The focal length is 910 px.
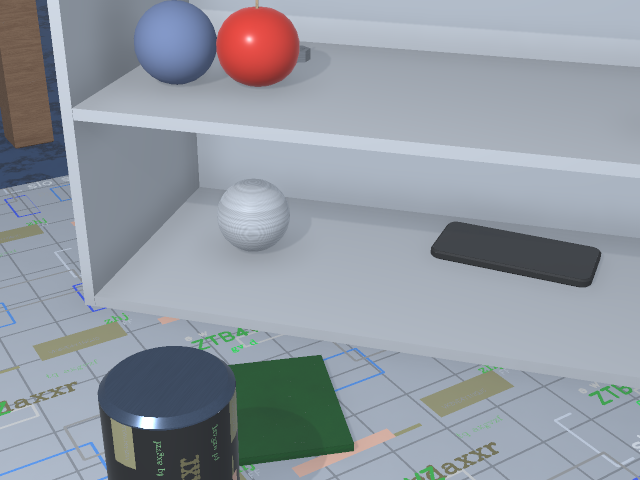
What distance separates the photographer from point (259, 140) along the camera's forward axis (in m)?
0.935

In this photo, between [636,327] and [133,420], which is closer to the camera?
[133,420]

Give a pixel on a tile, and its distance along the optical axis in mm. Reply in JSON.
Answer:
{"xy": [288, 411], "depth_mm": 638}

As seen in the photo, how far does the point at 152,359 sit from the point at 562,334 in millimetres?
356

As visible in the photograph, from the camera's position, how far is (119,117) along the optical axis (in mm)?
689

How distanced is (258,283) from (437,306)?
6.12 inches

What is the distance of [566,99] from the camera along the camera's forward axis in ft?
2.377

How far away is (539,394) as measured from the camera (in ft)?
2.194

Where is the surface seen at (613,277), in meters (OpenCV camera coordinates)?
(0.259, 0.033, 0.807)

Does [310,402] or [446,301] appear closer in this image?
[310,402]

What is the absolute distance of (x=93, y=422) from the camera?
0.636m

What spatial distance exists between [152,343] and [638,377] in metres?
0.371

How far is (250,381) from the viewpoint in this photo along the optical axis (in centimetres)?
66.9

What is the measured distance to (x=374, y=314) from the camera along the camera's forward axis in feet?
2.455

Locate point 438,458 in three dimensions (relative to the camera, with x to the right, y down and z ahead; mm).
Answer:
(78, 145, 605)

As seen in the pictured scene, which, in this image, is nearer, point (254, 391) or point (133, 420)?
point (133, 420)

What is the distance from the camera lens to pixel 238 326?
746 millimetres

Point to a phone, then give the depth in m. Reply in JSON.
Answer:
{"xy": [518, 254], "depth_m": 0.827}

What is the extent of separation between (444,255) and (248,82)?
0.242 meters
